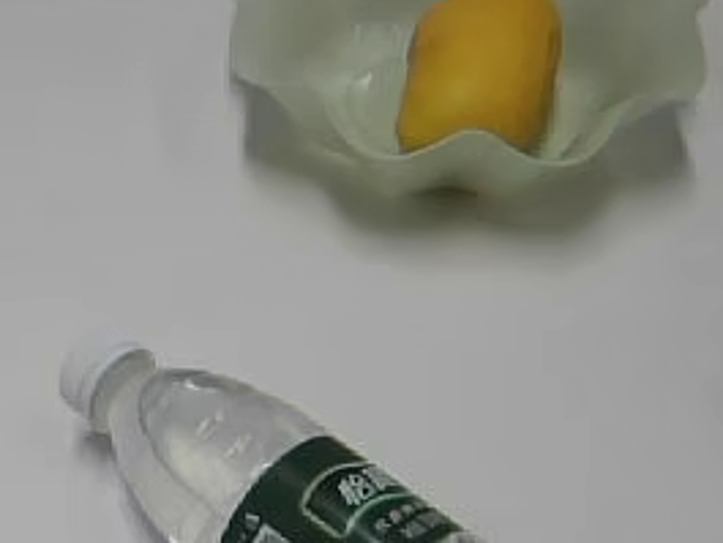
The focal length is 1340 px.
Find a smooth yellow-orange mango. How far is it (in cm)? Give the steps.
Pixel: (484, 53)
Endpoints: (410, 62), (557, 62)
Apparent size = 557 - 410 = 147 px
Physical size: about 6.2 cm
Depth = focal length * physical size / apparent size = 1340 * 6.2 / 147 = 56.5 cm
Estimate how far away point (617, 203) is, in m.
0.568
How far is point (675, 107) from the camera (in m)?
0.614
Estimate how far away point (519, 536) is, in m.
0.445
